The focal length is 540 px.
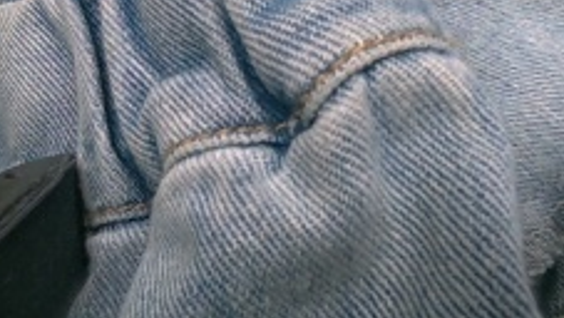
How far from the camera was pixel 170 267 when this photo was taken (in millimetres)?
71

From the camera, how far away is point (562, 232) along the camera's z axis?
8.5 cm

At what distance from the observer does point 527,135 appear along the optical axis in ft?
0.285

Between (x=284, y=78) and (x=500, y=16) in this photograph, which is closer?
(x=284, y=78)

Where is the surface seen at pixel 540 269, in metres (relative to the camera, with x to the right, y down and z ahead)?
(0.040, 0.017, 0.083)

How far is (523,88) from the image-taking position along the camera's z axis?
95mm

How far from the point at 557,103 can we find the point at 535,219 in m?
0.024

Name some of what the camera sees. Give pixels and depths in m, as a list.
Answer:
- denim (309, 152): 0.066 m

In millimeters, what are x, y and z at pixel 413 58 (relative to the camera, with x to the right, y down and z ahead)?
(16, -12, 66)

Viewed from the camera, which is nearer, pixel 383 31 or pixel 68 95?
pixel 383 31

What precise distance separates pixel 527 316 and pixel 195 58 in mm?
54

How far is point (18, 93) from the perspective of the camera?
0.091 meters

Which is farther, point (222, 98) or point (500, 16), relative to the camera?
point (500, 16)

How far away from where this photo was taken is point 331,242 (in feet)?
0.217

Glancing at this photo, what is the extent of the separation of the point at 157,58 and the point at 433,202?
0.150ft

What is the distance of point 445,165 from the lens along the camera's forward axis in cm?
6.7

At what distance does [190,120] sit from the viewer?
0.073 m

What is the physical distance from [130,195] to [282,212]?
27 millimetres
